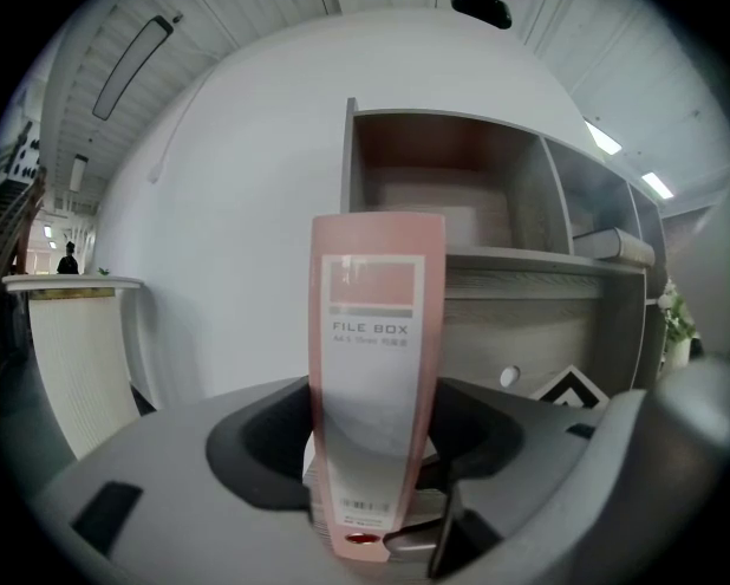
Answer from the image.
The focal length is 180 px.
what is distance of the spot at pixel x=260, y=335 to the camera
0.379 metres

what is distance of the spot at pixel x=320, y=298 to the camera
0.074 metres

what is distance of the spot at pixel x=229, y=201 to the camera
0.393 metres

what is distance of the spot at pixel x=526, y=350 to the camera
0.282 metres

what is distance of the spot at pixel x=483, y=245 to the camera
0.298 metres

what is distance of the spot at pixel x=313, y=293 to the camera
0.075 metres

